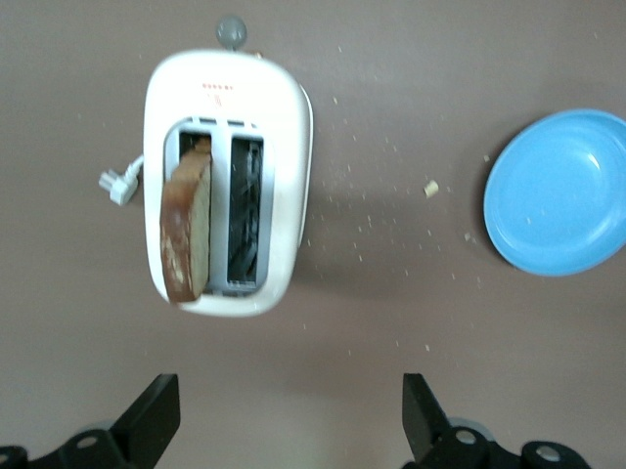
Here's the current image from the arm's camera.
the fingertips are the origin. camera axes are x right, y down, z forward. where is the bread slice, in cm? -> (-7.4, -8.7, 8.2)
